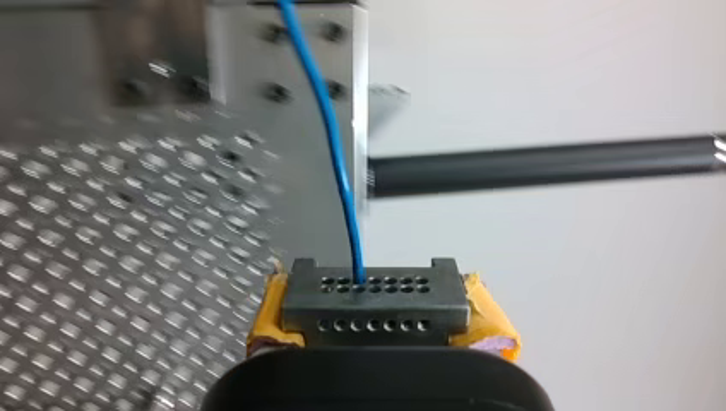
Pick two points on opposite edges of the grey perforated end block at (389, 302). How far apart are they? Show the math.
True size ≈ 3.9 cm
Edge pixels: (285, 302), (466, 302)
Size in pixels = 466 − 285 = 181 px
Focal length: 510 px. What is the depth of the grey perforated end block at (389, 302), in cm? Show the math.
Distance from the camera = focal length × true size / size in pixels = 510 × 3.9 / 181 = 11.0 cm
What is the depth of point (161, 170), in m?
0.282
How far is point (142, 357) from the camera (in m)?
0.320
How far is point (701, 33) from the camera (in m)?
0.341
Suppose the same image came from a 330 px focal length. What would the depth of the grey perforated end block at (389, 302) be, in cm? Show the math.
Distance from the camera = focal length × true size / size in pixels = 330 × 3.9 / 181 = 7.1 cm
